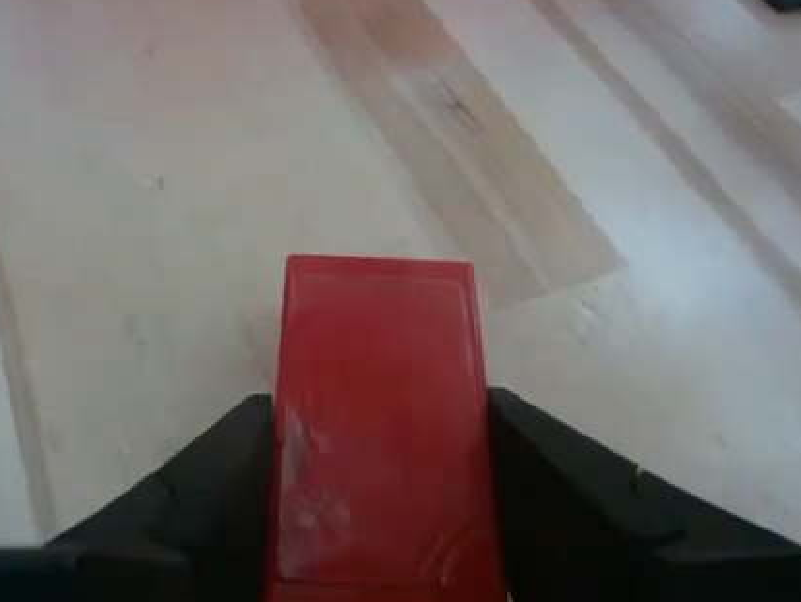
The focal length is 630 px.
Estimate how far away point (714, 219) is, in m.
0.157
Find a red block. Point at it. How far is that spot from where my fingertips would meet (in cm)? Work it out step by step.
Where the fingertips would meet: at (381, 421), depth ≈ 11.0 cm
Red block: at (385, 537), depth ≈ 8.7 cm
Ahead = object depth - fingertip depth = 8.7 - 11.0 = -2.3 cm
Right of the fingertips ≈ -0.1 cm
Down from the fingertips ≈ 1.2 cm
Distance = √(ahead² + right² + down²) = √((-2.3)² + (-0.1)² + 1.2²) = 2.6 cm
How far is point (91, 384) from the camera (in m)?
0.113
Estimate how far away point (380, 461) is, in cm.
9.2
